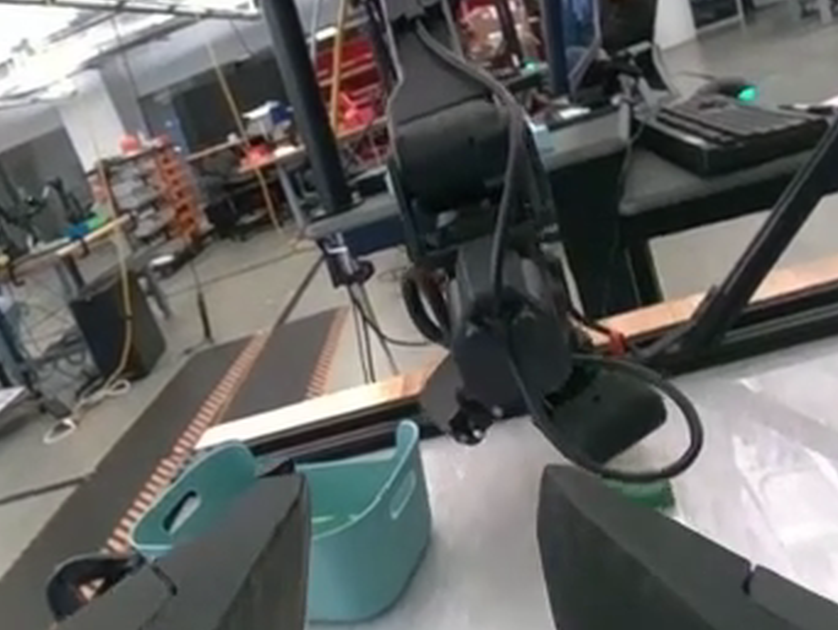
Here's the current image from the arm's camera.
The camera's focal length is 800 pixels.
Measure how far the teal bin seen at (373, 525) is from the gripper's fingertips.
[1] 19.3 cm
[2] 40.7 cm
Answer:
[2] 40.7 cm
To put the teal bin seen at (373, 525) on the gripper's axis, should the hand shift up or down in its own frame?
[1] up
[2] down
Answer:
[2] down
